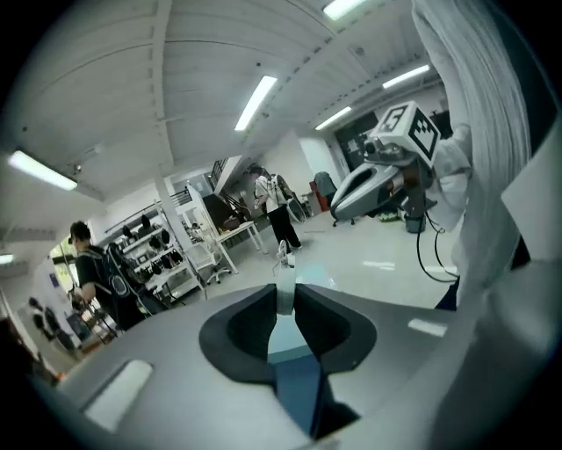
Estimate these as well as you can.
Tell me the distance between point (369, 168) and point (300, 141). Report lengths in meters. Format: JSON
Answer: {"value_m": 3.72}
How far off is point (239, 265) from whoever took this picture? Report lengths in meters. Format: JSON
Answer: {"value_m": 2.54}
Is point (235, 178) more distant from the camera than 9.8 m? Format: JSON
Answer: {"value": false}
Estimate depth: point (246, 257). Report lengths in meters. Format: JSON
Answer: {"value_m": 2.78}
